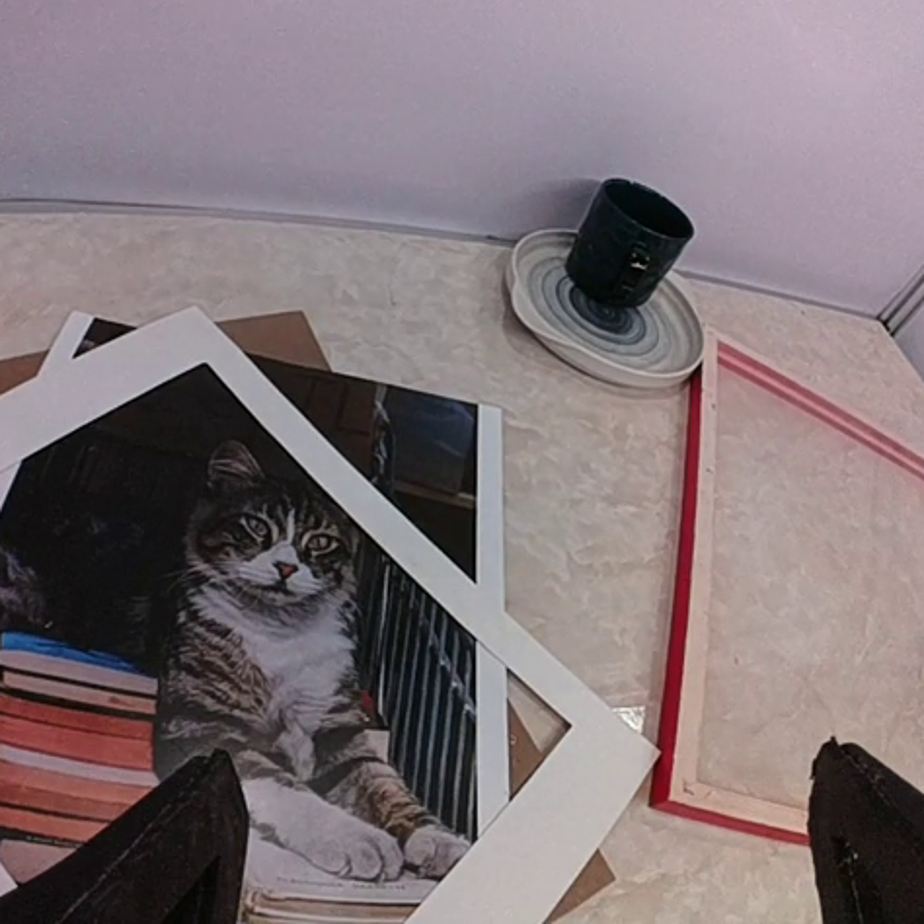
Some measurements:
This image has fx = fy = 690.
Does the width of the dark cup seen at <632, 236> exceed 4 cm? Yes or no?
yes
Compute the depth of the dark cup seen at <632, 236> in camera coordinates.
Maybe 52.8 cm.
